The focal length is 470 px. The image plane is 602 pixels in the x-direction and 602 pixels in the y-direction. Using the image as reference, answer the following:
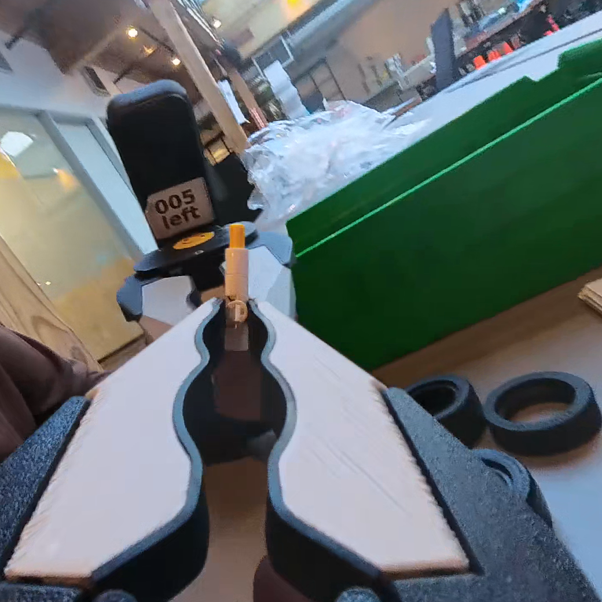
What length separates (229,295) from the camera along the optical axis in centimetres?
14.4

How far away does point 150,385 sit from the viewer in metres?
0.093

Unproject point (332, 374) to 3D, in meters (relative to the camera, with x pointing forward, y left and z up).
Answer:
(0.102, -0.006, -0.017)

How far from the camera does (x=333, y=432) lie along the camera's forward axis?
0.086m

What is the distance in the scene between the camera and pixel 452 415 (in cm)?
22.2

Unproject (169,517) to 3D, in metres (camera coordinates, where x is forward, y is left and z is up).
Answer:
(0.065, 0.020, -0.033)

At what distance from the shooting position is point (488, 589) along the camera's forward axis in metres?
0.062

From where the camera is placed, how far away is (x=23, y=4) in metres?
4.432

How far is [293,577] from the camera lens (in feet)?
0.233

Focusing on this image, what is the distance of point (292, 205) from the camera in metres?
0.783

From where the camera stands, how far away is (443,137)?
19.11 inches
